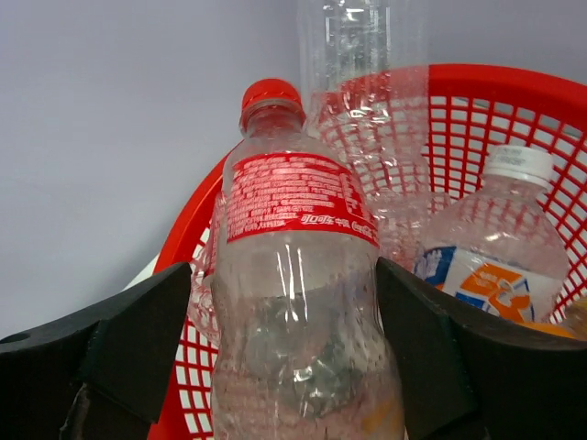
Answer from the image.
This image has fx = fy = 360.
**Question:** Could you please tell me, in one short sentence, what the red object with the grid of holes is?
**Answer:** It is a plastic basket.

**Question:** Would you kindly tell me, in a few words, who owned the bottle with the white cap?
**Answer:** Sorry, I can't tell from the photo.

**Question:** The white-capped bottle near (500, 247) to the surface at (336, 331), how far? Report lengths in metres. Answer in a sentence.
**Answer:** A straight line from the white-capped bottle near (500, 247) to the surface at (336, 331) would be 0.106 metres long.

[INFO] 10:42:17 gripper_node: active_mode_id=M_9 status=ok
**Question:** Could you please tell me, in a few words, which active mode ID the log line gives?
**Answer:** The mode ID is M_9.

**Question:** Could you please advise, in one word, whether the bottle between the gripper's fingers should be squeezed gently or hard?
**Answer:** Gently

